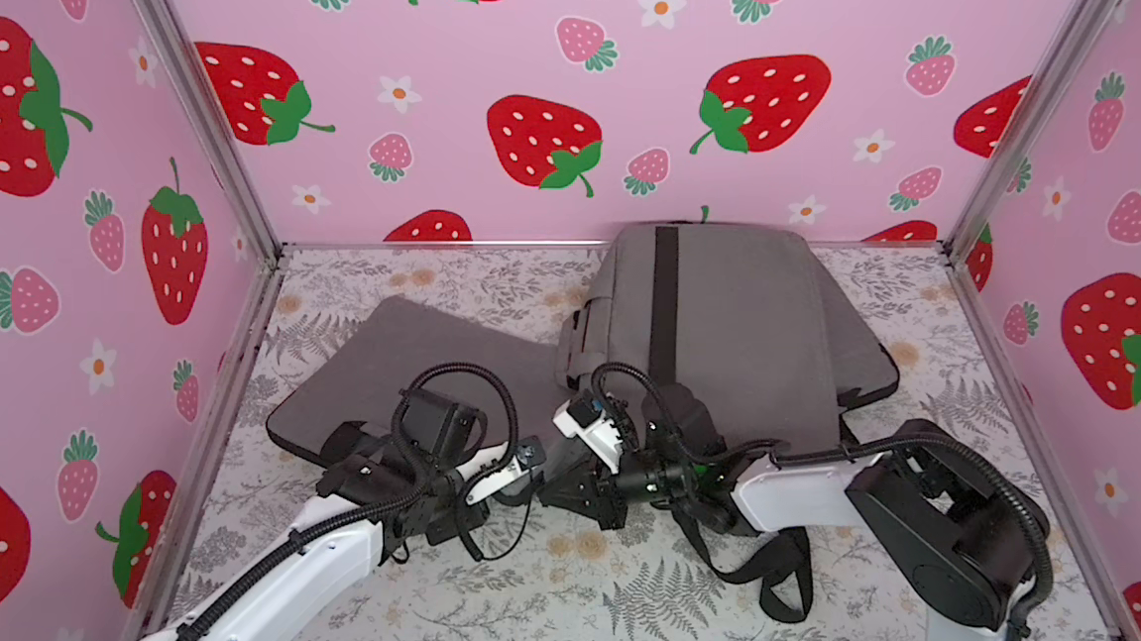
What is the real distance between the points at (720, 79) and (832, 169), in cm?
26.1
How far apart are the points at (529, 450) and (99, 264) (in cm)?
55.3
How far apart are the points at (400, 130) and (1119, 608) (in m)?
1.165
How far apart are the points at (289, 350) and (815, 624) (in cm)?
82.6
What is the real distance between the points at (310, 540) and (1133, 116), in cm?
105.2
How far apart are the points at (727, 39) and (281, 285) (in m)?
0.798
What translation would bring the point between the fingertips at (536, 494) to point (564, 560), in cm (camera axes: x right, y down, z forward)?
3.2, 9.1, 4.0
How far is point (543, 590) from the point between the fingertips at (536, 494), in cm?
12.2
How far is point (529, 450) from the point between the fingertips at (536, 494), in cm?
13.1
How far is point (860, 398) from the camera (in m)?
1.012
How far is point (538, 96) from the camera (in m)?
1.067
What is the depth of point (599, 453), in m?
0.796
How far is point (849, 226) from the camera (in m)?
1.252
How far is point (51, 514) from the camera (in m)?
0.769
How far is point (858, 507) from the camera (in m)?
0.533
